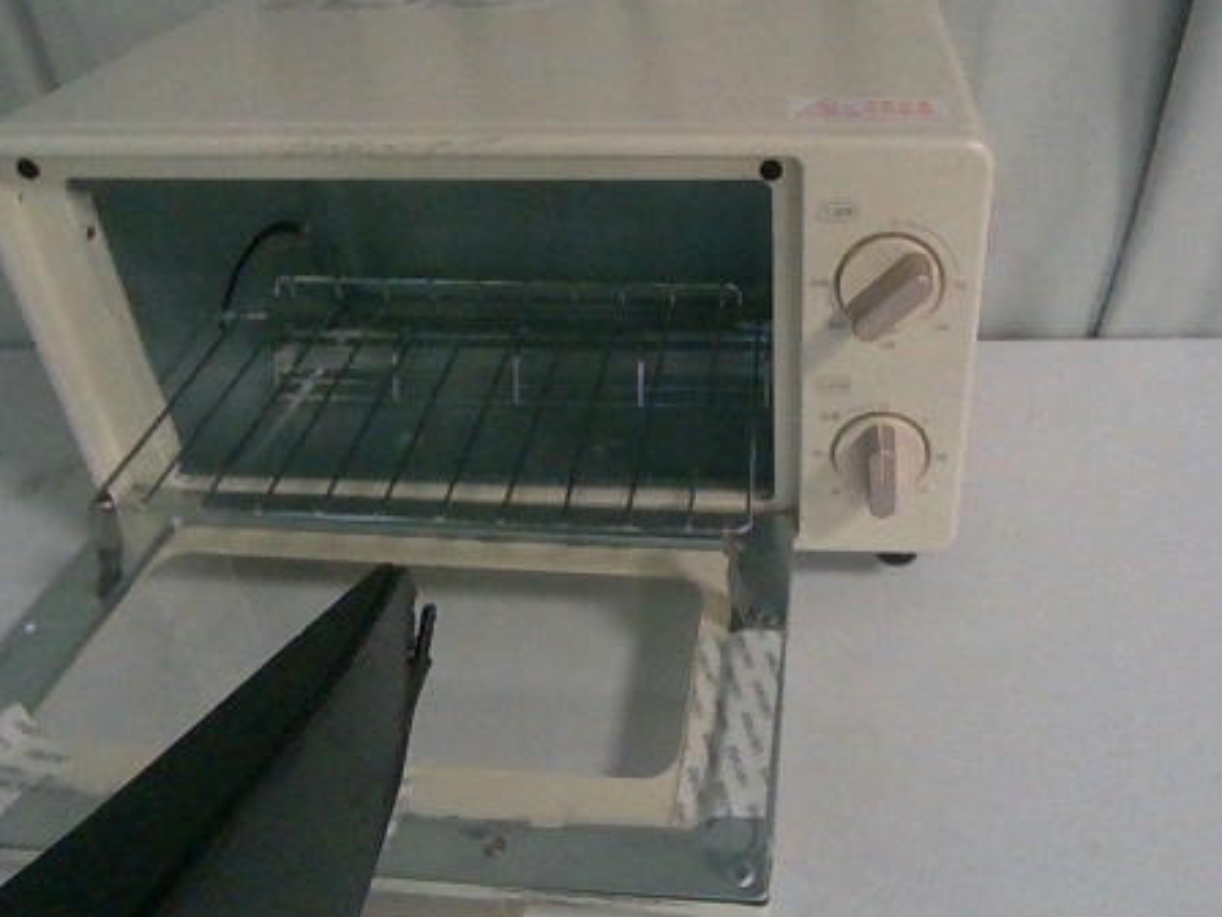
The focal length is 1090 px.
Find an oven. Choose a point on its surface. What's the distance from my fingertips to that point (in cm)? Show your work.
Where the fingertips would meet: pixel (808, 576), depth ≈ 10.0 cm
Oven: pixel (565, 307), depth ≈ 57.5 cm
Forward = object depth - fingertip depth = 57.5 - 10.0 = 47.5 cm
Right of the fingertips ≈ -9.1 cm
Down from the fingertips ≈ -3.6 cm
Straight-line distance = √(forward² + right² + down²) = √(47.5² + (-9.1)² + (-3.6)²) = 48.5 cm
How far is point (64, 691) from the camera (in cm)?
41.7
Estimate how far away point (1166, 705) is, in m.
0.41
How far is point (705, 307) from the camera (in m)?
0.57
